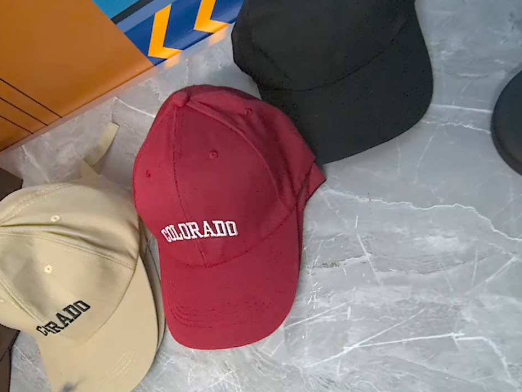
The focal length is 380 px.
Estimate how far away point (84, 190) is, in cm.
41.9
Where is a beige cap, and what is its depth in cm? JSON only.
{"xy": [59, 276], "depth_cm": 40.2}
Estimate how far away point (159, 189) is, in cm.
34.5
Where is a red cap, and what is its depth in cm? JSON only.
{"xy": [229, 177], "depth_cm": 33.4}
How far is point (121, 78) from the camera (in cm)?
61.2
